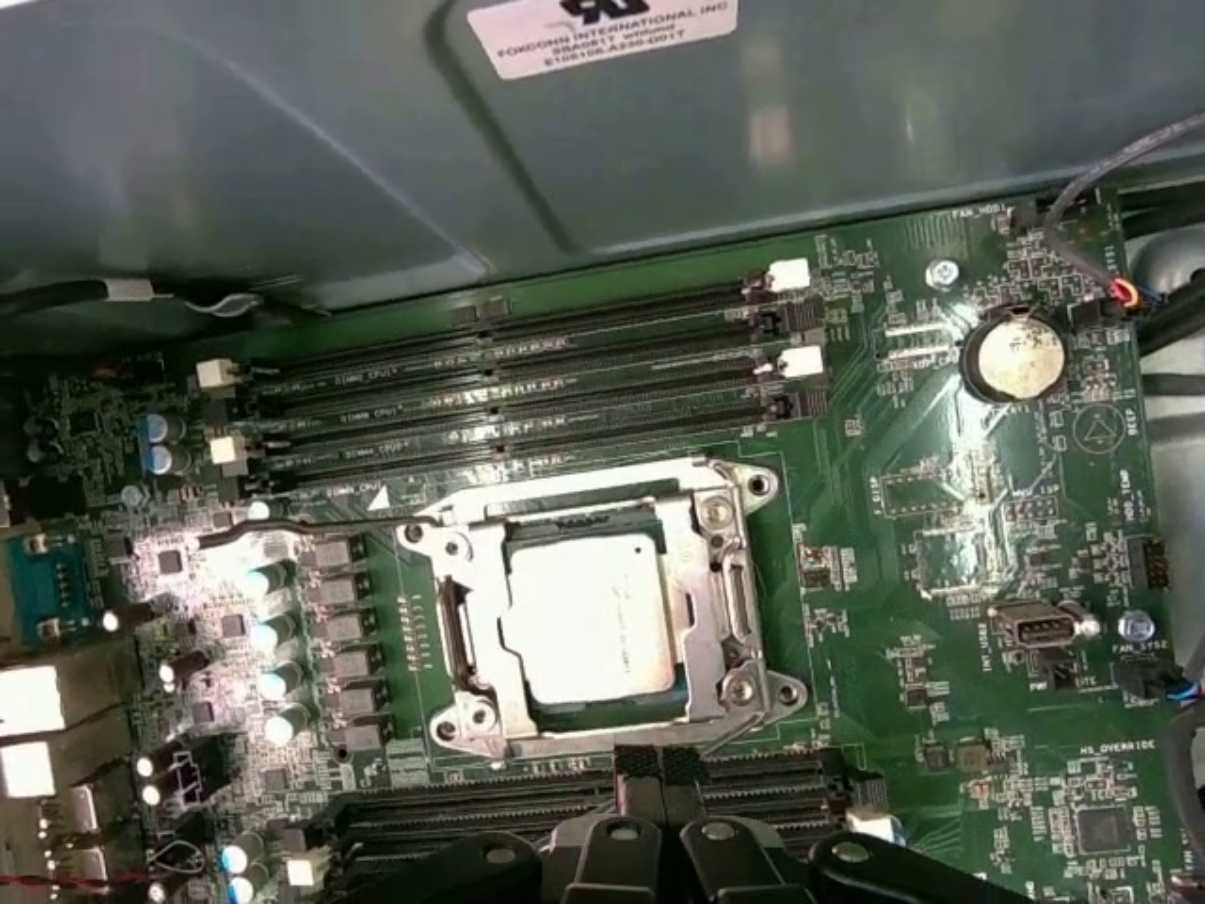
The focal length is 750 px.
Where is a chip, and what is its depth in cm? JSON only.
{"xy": [1102, 829], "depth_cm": 18.9}
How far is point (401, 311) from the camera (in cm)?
20.3
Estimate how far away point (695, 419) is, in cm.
19.4
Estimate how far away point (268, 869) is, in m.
0.216
